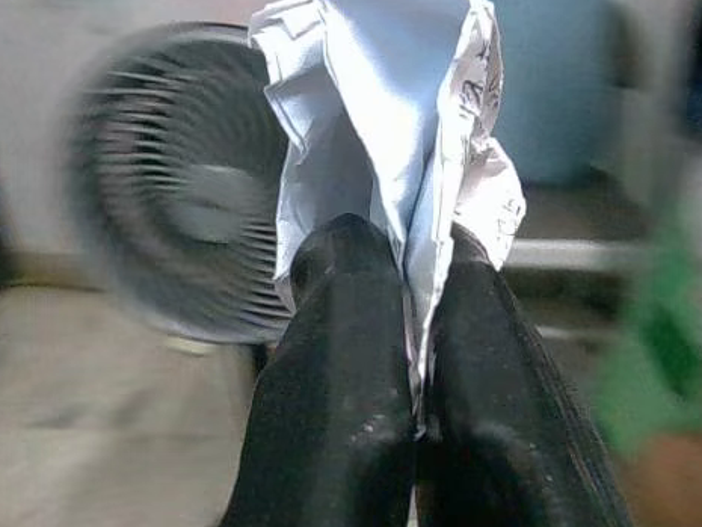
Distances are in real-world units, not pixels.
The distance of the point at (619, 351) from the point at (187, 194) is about 0.747m.
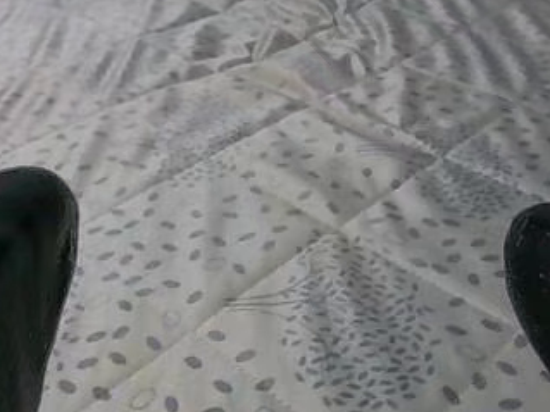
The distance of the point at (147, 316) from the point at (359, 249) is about 0.107m.
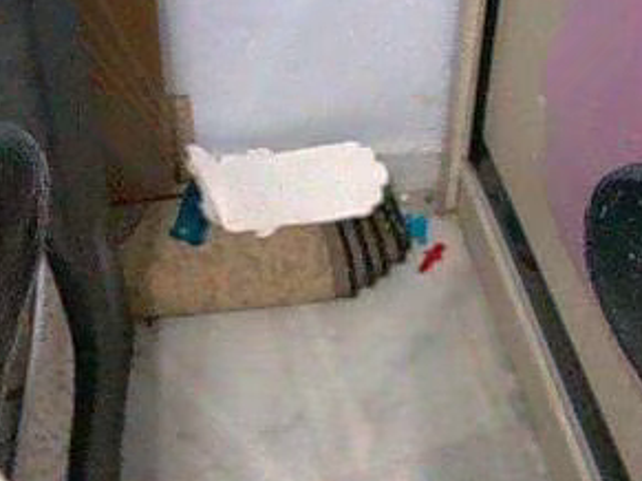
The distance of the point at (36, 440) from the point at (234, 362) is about 0.427m.
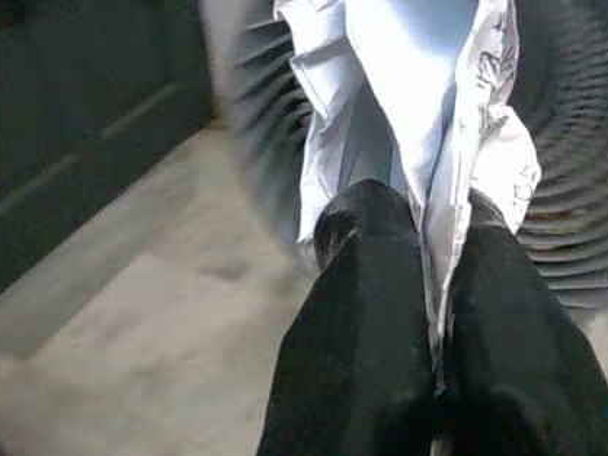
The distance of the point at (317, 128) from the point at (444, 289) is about 0.055m.
